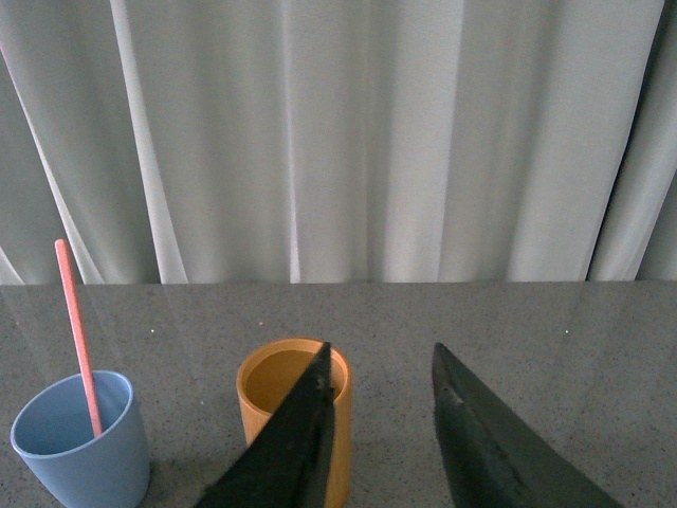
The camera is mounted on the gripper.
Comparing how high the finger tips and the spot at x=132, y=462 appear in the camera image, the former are higher.
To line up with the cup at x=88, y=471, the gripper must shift left.
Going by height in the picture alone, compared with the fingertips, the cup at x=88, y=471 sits lower.
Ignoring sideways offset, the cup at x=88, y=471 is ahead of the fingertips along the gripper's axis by 10cm.
